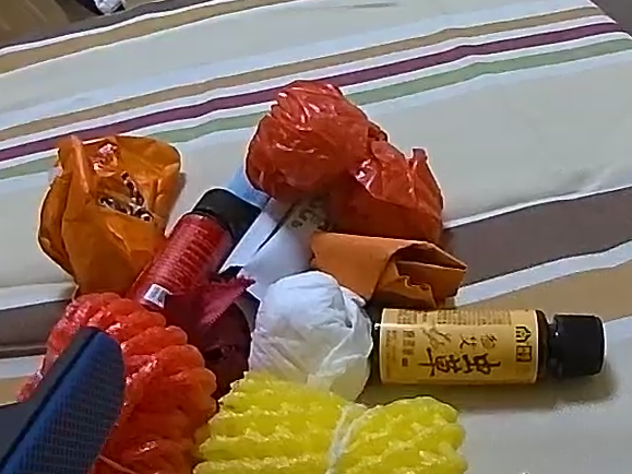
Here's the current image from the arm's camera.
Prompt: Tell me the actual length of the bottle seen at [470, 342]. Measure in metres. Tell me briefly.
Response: Best guess, 0.07 m.

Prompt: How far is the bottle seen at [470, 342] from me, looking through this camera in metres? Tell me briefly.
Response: 0.19 m.

